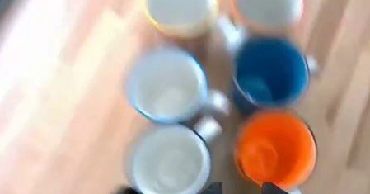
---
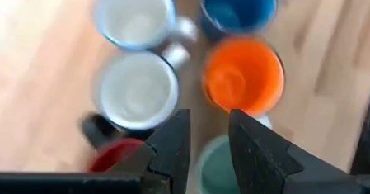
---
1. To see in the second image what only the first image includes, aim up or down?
Up
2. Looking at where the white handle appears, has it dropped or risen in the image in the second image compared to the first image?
Risen
